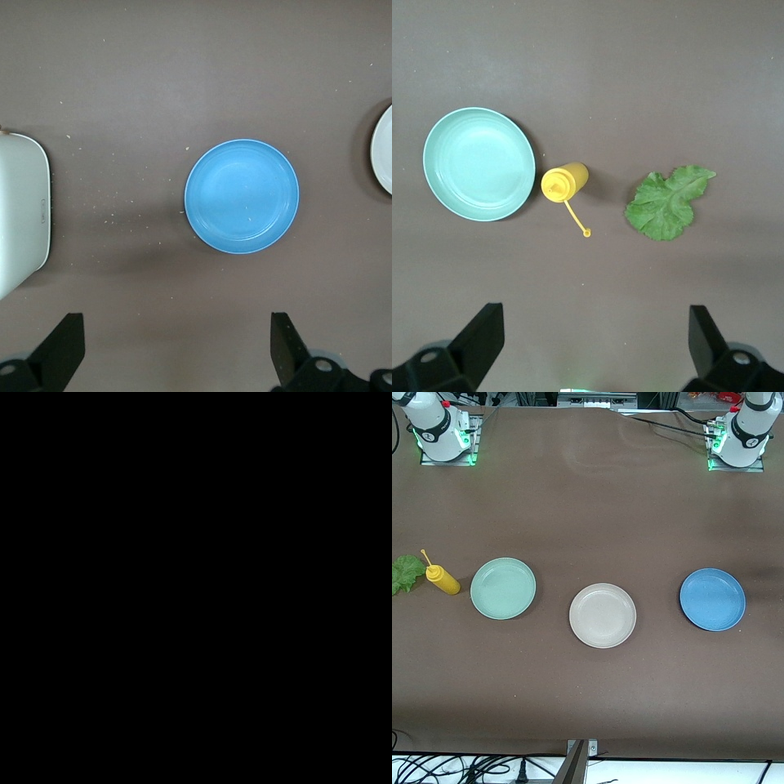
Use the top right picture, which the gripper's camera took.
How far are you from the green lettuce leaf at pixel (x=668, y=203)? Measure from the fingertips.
0.409 m.
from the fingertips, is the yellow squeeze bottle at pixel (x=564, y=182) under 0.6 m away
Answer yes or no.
Yes.
